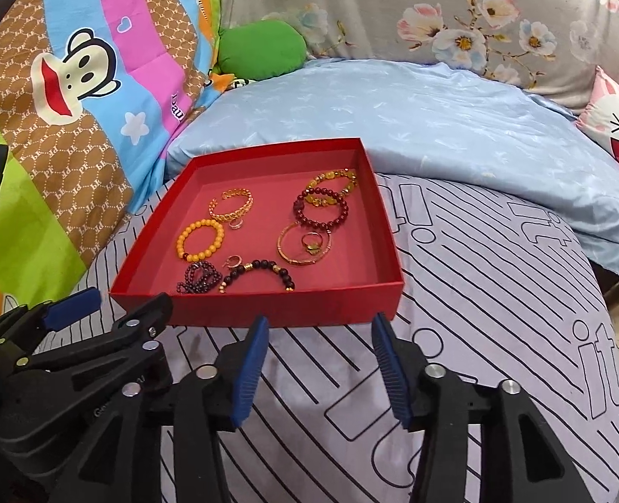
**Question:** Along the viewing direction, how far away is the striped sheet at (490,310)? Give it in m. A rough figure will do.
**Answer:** approx. 0.19 m

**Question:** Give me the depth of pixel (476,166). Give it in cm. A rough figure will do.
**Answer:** approx. 30 cm

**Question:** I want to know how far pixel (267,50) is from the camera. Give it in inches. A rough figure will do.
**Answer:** approx. 29 in

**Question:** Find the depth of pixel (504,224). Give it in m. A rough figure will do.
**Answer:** approx. 0.25 m

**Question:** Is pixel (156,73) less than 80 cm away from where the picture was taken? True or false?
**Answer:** true

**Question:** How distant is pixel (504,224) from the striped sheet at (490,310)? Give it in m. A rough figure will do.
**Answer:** approx. 0.13 m

